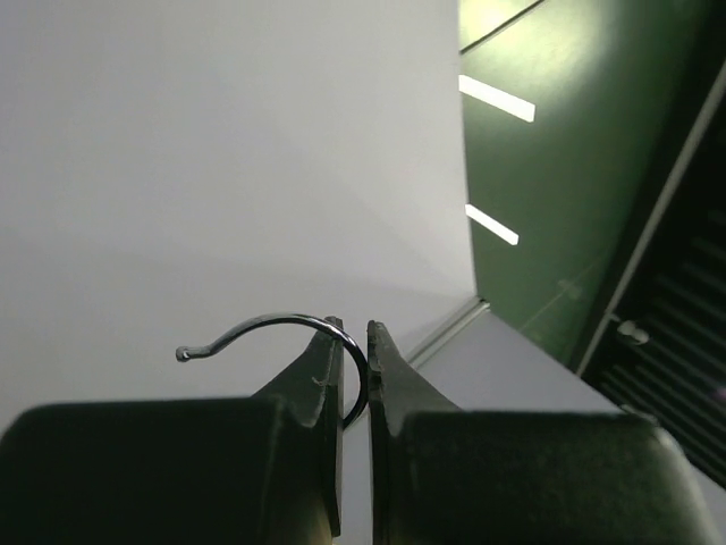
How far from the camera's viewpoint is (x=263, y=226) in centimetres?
47.1

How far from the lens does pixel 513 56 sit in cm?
120.4

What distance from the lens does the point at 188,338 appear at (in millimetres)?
491

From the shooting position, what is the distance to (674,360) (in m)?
2.452

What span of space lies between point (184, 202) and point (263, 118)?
104 millimetres

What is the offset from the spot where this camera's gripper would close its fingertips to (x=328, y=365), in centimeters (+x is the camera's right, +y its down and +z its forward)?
(-0.7, 0.1, -4.5)

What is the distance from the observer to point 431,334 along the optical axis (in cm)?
89.1

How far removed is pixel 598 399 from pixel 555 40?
1.015 meters

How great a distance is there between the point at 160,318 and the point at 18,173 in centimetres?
18.8

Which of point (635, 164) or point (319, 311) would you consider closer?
point (319, 311)

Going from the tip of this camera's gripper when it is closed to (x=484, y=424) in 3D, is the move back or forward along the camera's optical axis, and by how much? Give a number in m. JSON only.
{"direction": "back", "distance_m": 0.115}

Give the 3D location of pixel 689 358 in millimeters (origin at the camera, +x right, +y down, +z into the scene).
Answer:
(1749, 439, 2357)

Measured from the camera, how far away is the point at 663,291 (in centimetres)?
218.5

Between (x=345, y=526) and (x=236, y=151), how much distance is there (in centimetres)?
62.9

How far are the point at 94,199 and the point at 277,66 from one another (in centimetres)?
18.6

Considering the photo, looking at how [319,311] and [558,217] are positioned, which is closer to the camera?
[319,311]

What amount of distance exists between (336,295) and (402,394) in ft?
1.769

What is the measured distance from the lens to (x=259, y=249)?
1.592ft

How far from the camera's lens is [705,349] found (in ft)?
7.338

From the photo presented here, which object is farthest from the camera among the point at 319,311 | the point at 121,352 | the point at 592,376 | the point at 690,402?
the point at 592,376

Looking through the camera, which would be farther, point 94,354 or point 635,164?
point 635,164

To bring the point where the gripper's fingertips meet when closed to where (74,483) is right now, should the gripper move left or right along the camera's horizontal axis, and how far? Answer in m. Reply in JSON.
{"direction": "left", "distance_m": 0.019}

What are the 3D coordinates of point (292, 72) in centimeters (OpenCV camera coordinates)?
(-6.5, -18.2, 39.1)

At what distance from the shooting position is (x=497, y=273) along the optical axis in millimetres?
1753

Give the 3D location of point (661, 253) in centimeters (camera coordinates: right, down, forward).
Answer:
(138.8, -10.7, 204.5)

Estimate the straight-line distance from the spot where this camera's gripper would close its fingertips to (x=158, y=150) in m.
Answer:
0.292

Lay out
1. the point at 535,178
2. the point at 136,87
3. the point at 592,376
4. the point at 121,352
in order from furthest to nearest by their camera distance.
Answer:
1. the point at 592,376
2. the point at 535,178
3. the point at 121,352
4. the point at 136,87
